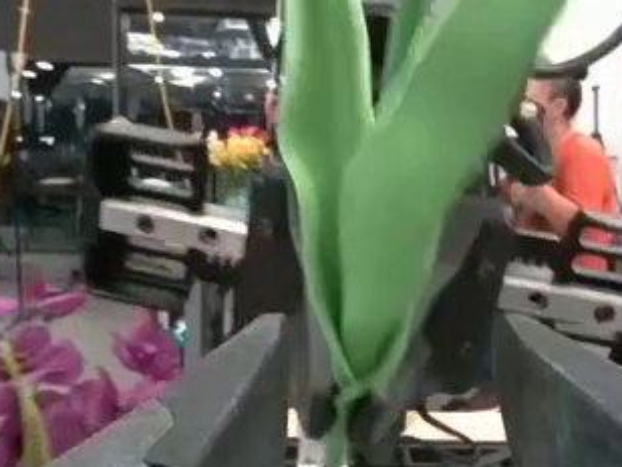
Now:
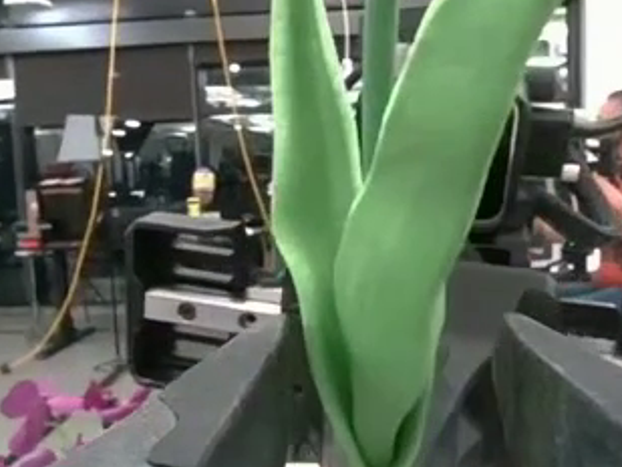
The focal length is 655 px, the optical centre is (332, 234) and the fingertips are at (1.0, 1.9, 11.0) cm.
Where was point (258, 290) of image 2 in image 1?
[216, 208]
